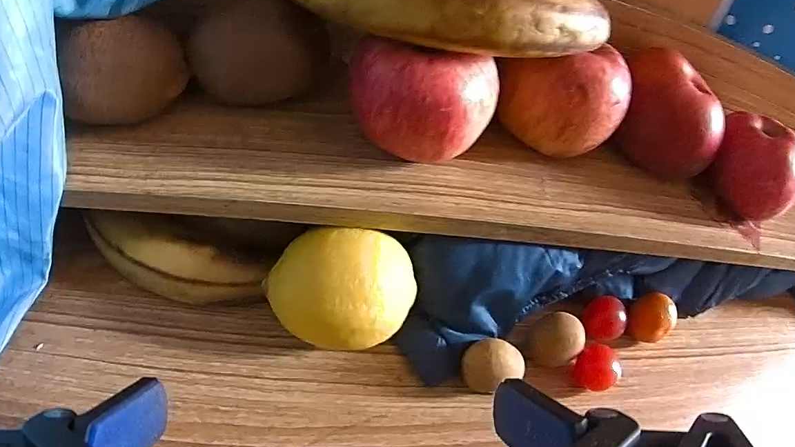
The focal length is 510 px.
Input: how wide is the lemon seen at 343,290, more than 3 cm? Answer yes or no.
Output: yes
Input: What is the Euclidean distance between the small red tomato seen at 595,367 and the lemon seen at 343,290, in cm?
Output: 13.5 cm
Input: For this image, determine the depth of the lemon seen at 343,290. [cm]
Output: 20.8 cm
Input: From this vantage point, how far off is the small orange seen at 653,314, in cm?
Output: 24.2 cm
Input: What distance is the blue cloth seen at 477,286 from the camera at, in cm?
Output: 22.5 cm
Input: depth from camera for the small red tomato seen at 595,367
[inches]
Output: 8.9 in
